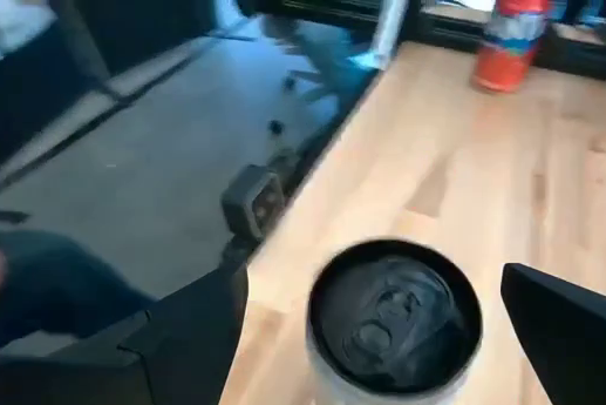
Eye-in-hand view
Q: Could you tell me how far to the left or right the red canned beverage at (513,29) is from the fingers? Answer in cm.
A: 18.0 cm to the right
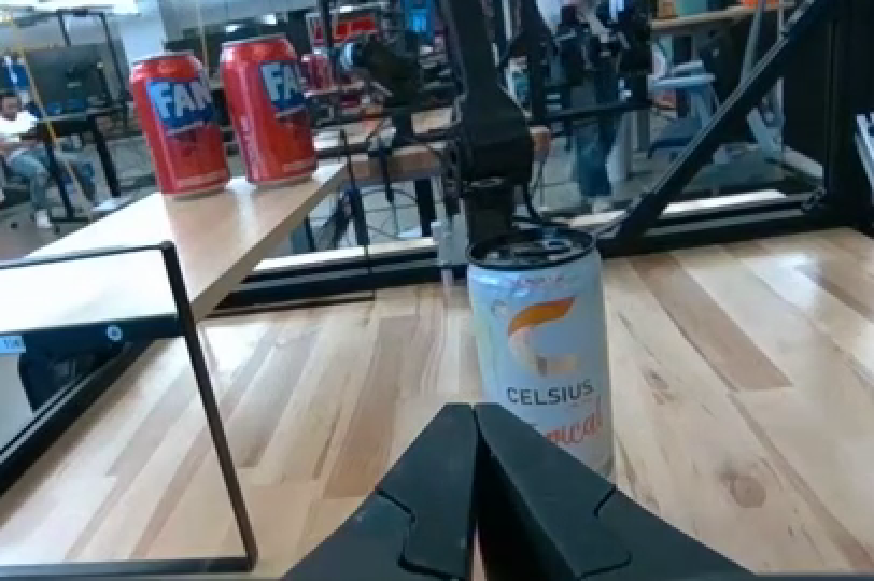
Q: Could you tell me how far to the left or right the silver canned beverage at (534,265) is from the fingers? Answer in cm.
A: 3.8 cm to the right
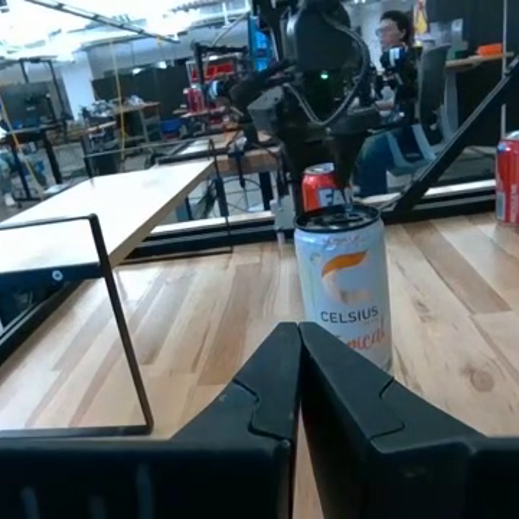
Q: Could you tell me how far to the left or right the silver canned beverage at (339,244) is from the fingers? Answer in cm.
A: 3.8 cm to the right
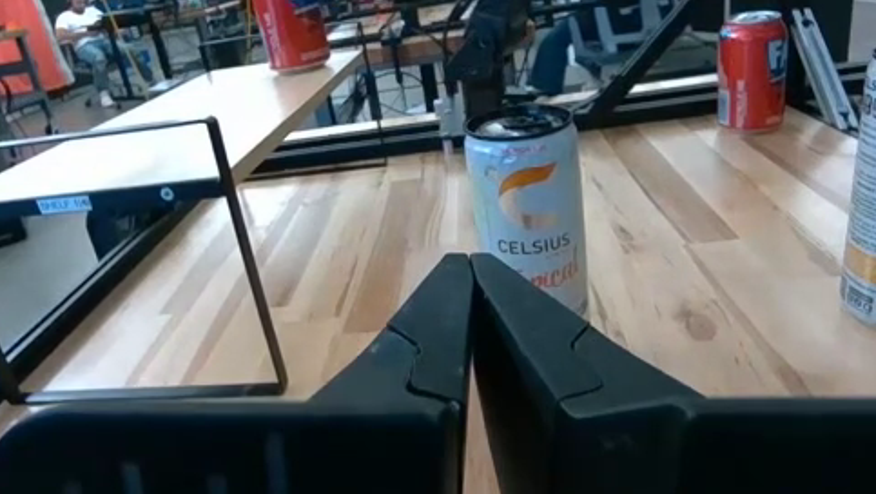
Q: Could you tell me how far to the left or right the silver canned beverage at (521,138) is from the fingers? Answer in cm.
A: 3.8 cm to the right
